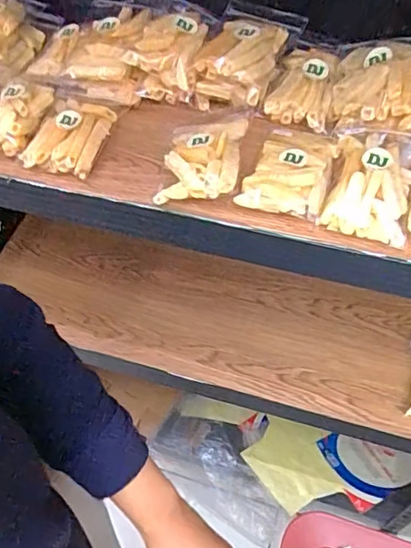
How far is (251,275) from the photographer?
39.18 inches

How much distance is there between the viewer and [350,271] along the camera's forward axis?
1.851ft

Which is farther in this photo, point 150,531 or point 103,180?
point 103,180

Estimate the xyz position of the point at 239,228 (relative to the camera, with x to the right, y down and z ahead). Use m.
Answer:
(0.034, -0.042, 0.560)

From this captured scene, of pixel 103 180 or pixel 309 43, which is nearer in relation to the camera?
pixel 103 180

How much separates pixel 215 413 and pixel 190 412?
6.1 centimetres

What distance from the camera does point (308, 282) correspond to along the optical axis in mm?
969

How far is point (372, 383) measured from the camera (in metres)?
0.841

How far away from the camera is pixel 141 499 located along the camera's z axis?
1.315 ft

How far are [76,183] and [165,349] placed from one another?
38.7 centimetres

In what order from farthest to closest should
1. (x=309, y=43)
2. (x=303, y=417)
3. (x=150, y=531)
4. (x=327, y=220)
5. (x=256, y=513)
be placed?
(x=256, y=513) > (x=303, y=417) > (x=309, y=43) > (x=327, y=220) > (x=150, y=531)

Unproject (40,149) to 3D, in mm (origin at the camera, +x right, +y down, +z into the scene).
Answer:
(-181, -130, 589)

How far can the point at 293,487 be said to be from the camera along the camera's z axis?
3.527 feet

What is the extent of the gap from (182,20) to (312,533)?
23.55 inches

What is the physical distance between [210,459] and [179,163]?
782 mm

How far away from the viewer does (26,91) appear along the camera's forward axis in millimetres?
630

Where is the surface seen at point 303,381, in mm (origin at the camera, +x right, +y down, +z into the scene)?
(159, 180, 844)

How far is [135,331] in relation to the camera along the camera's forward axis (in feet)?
3.012

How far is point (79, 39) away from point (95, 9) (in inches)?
3.54

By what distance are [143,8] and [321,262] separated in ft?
1.336

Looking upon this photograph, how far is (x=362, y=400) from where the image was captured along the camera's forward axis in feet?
2.692

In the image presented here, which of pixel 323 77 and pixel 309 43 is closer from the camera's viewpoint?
pixel 323 77

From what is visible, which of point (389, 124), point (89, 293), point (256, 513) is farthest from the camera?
point (256, 513)
